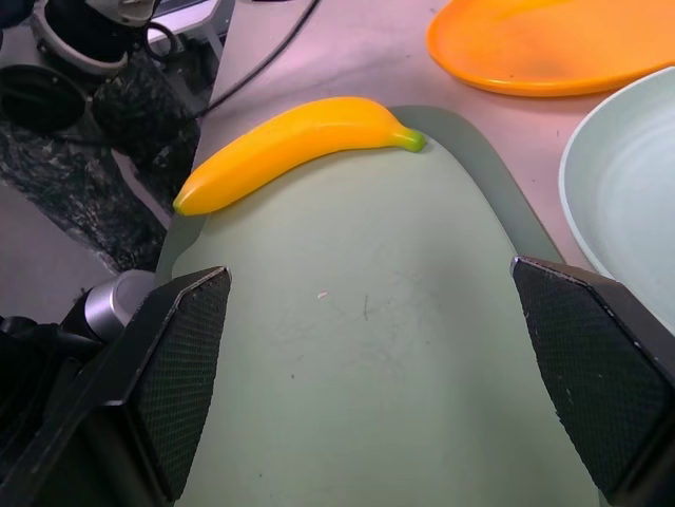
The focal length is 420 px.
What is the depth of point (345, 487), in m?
0.150
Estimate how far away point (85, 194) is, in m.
0.625
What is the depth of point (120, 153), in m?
0.773
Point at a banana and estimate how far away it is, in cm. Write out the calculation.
Location: (322, 127)
Edge pixels: (188, 178), (394, 117)
Apparent span = sqrt((394 - 188)**2 + (178 - 117)**2) = 215 px
Actual span ~ 13.2 cm
Depth = focal length * actual span / apparent span = 420 * 13.2 / 215 = 25.8 cm
